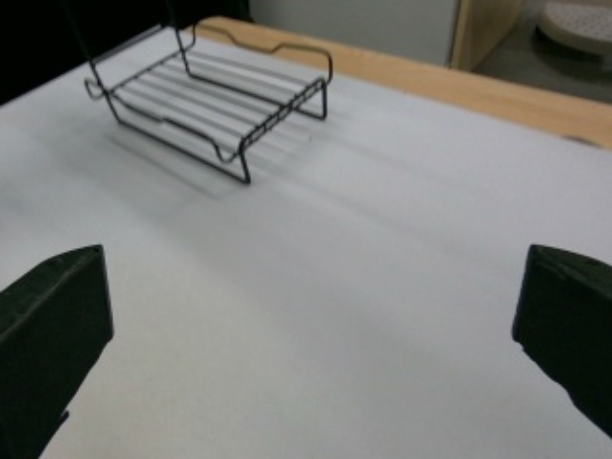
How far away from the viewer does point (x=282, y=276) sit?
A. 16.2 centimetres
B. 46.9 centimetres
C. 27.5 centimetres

C.

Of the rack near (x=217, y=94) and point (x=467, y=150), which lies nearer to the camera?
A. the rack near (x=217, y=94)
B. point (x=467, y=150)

B.

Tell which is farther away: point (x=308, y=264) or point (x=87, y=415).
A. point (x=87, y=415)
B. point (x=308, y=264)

B.

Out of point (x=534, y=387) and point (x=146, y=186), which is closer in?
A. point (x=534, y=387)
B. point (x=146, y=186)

A.

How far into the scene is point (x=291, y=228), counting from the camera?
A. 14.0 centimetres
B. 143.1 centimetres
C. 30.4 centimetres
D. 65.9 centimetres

C.

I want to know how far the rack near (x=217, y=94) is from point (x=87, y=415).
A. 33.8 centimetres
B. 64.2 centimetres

A.

